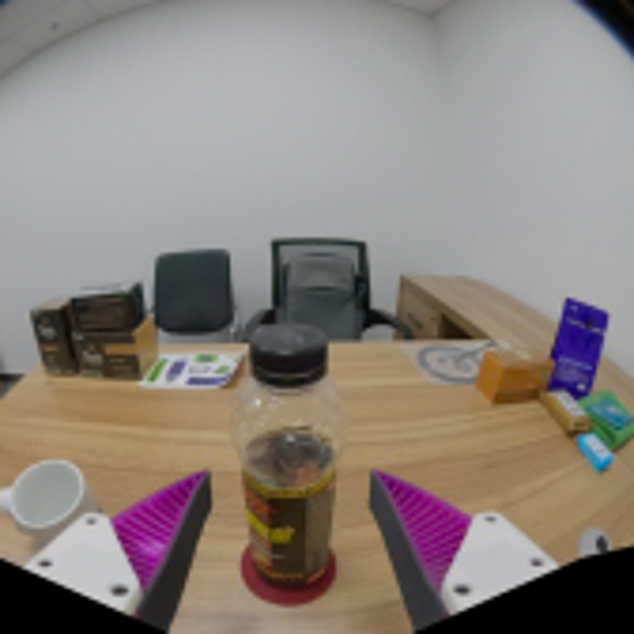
Estimate the true distance between the surface at (175, 364) and the white cup near (43, 496).
(1) 8 cm
(2) 14 cm
(3) 41 cm
(4) 24 cm

(3)

Is the red coaster near (292, 594) at less than 50 cm from the camera?
(1) Yes
(2) No

(1)

distance from camera to the white cup near (43, 496)?
(1) 20 cm
(2) 71 cm
(3) 11 cm
(4) 38 cm

(1)

How far away from the viewer does the wooden table near (435, 443) sit?
(1) 6 cm
(2) 22 cm
(3) 11 cm
(4) 42 cm

(4)

Depth of the surface at (447, 250) minus depth of the surface at (175, 364)?
(1) 63 cm
(2) 248 cm
(3) 493 cm
(4) 125 cm

(4)

How far off is the red coaster near (292, 594) from the surface at (345, 333)?
(1) 183 cm
(2) 303 cm
(3) 67 cm
(4) 110 cm

(4)

